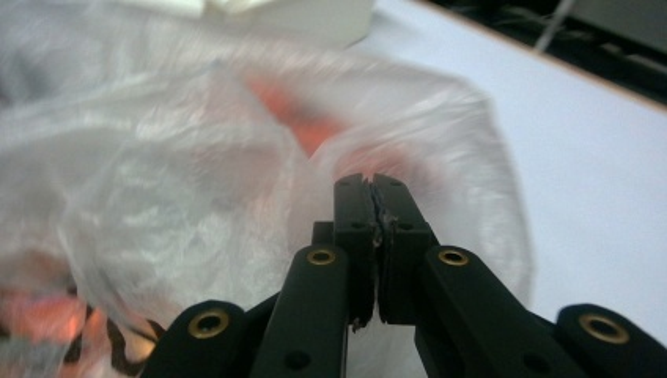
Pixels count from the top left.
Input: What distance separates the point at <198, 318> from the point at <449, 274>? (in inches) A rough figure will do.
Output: 2 inches
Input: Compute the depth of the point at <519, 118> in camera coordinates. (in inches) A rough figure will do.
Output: 12 inches
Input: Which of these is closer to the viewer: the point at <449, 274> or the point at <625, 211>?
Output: the point at <449, 274>
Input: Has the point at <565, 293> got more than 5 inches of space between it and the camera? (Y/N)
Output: Y
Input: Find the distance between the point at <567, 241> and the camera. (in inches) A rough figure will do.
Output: 9 inches
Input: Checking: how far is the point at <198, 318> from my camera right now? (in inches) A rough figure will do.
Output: 2 inches
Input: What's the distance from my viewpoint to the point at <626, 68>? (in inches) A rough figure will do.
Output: 63 inches
